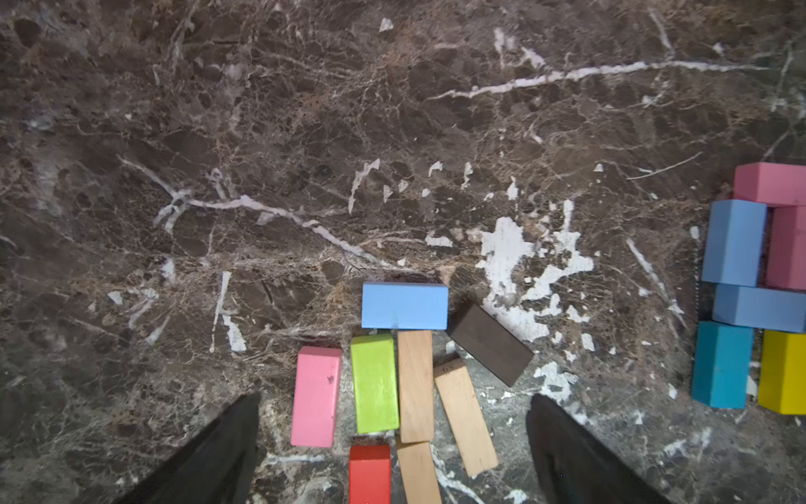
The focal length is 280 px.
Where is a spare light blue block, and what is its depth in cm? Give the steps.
Location: (404, 305)
Edge pixels: (362, 305), (448, 307)
Size in the image = √((448 - 362)² + (307 - 305)²) = 86 px
True size ≈ 6.0 cm
Depth = focal length · true size / size in the image = 280 · 6.0 / 86 = 19.5 cm
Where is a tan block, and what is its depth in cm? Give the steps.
Location: (416, 387)
Edge pixels: (414, 330), (417, 442)
Size in the image = √((417 - 414)² + (442 - 330)²) = 112 px
True size ≈ 7.5 cm
Depth = focal length · true size / size in the image = 280 · 7.5 / 112 = 18.8 cm
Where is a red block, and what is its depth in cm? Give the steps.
Location: (370, 473)
Edge pixels: (349, 474), (390, 474)
Size in the image = 390 - 349 = 41 px
True size ≈ 2.9 cm
Depth = focal length · true size / size in the image = 280 · 2.9 / 41 = 19.8 cm
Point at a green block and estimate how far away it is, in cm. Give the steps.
Location: (375, 383)
Edge pixels: (353, 385), (397, 381)
Size in the image = √((397 - 353)² + (385 - 381)²) = 44 px
True size ≈ 3.0 cm
Depth = focal length · true size / size in the image = 280 · 3.0 / 44 = 19.1 cm
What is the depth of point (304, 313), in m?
0.206
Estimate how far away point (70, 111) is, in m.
0.191
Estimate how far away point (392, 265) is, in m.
0.210
